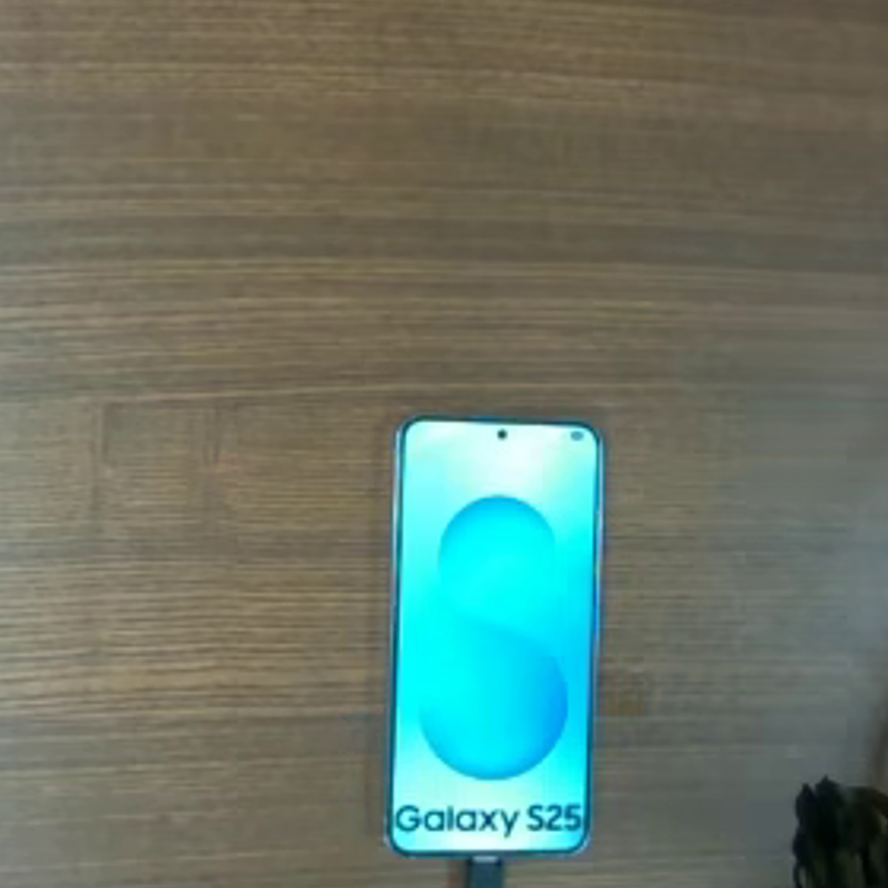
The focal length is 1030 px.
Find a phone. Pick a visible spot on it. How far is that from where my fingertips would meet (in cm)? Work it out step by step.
Where the fingertips would meet: pixel (330, 832), depth ≈ 9.5 cm
Phone: pixel (499, 477), depth ≈ 34.7 cm
Forward = object depth − fingertip depth = 34.7 − 9.5 = 25.2 cm
Right of the fingertips ≈ 5.4 cm
Down from the fingertips ≈ -3.1 cm
Total distance = √(forward² + right² + down²) = √(25.2² + 5.4² + (-3.1)²) = 26.0 cm
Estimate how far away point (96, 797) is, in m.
0.336
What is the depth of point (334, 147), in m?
0.350
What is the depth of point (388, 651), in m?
0.349
